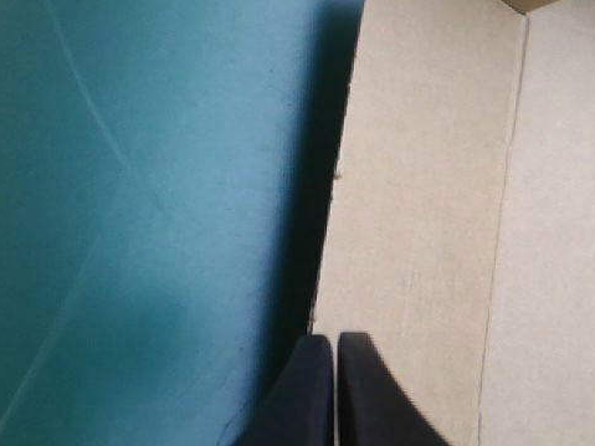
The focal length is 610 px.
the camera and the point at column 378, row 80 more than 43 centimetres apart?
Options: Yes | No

No

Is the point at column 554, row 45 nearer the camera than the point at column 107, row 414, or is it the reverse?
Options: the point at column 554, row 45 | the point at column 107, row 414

the point at column 107, row 414

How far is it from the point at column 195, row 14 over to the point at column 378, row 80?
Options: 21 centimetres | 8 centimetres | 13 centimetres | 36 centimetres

8 centimetres

